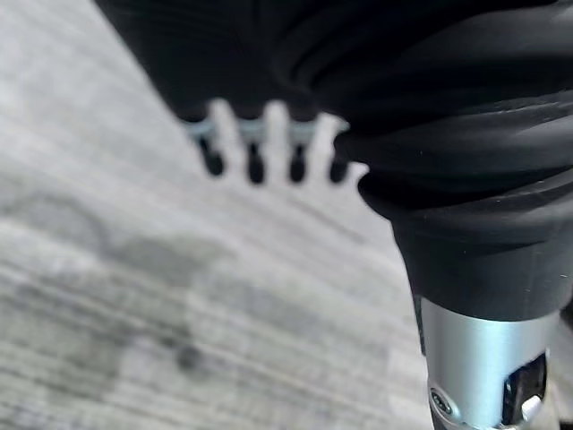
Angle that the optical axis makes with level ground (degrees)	50
